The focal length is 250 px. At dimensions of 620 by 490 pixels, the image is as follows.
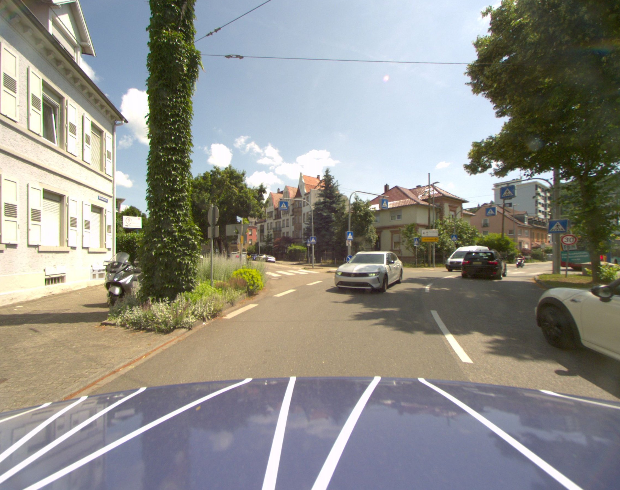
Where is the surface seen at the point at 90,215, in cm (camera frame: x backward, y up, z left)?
(-1043, 130, 969)

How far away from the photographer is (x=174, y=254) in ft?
17.6

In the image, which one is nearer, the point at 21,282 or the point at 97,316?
the point at 97,316

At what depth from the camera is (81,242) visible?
948 cm

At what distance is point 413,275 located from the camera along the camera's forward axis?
53.7 feet

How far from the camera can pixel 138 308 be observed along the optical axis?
17.1 feet

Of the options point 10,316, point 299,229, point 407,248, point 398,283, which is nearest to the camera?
point 10,316

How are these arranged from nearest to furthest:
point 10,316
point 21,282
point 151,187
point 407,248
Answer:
point 151,187, point 10,316, point 21,282, point 407,248

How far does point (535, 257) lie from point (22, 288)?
217 ft

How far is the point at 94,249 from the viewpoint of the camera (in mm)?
10670

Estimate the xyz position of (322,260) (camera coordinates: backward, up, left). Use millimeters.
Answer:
(-32203, -2034, -1430)

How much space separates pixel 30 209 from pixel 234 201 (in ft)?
64.1

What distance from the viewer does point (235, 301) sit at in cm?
687

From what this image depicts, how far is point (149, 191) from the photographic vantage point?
5314mm

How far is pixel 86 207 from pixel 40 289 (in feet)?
12.6

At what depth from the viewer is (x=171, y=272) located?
17.7 ft

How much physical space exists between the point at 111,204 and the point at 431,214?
3269cm

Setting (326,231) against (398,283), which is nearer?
(398,283)

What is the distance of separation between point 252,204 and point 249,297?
18827mm

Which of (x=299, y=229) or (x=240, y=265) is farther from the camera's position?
(x=299, y=229)

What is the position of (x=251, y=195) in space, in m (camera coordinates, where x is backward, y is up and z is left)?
(-26.67, 5.33, 6.41)

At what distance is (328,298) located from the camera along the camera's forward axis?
8401 mm

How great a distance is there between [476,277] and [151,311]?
1715 centimetres
